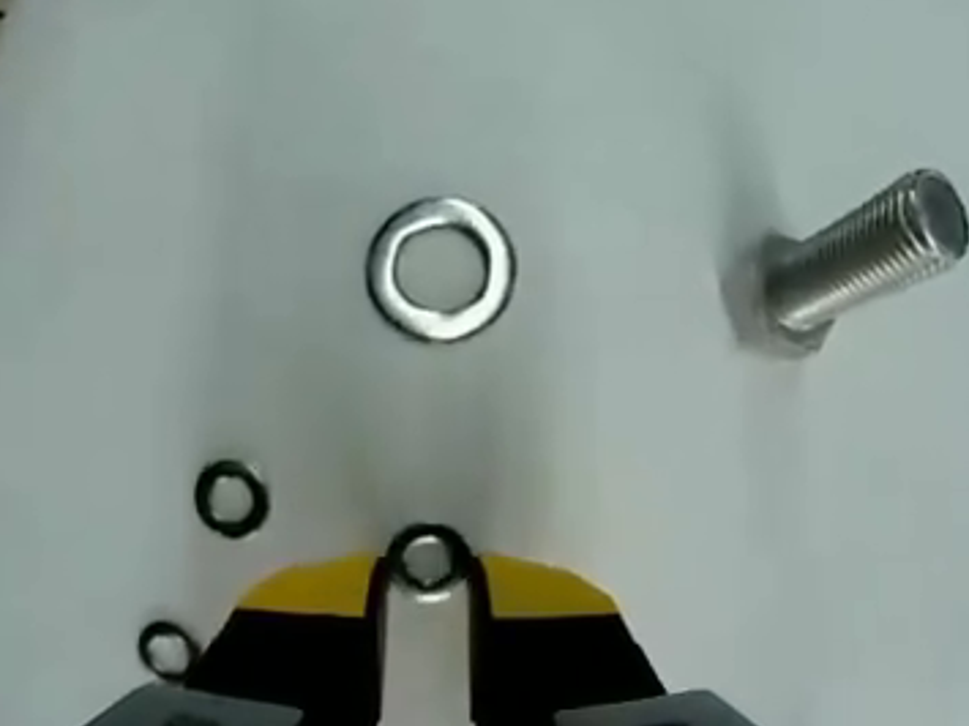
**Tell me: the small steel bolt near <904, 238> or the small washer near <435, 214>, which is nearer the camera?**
Closer: the small steel bolt

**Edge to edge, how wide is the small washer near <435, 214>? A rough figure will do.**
It measures about 3 centimeters.

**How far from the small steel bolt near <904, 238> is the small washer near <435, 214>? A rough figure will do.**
Approximately 10 centimeters.

